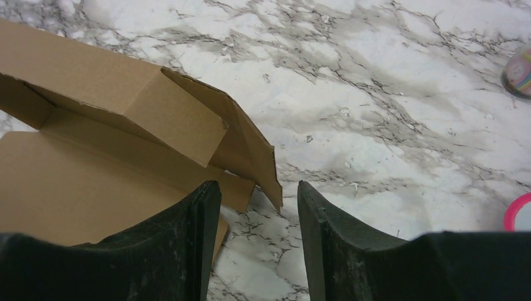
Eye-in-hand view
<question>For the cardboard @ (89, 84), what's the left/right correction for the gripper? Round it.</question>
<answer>Left by 0.07 meters</answer>
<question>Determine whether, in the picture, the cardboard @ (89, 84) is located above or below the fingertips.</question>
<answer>Above</answer>
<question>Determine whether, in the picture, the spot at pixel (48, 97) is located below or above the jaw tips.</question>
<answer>Above</answer>
